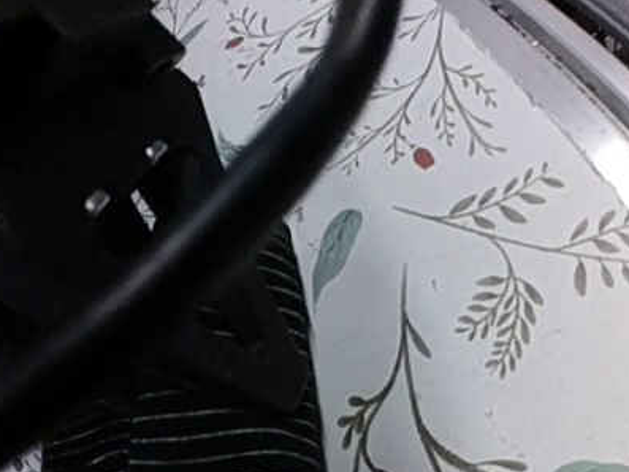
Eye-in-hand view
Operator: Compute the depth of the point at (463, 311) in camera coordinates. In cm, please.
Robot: 12.9 cm
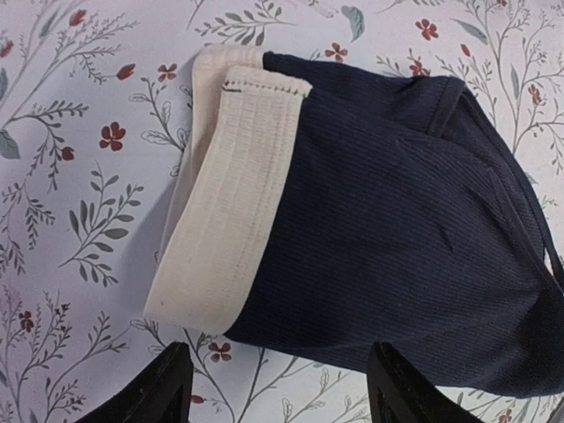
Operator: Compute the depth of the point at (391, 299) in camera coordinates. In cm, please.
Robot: 11.5 cm
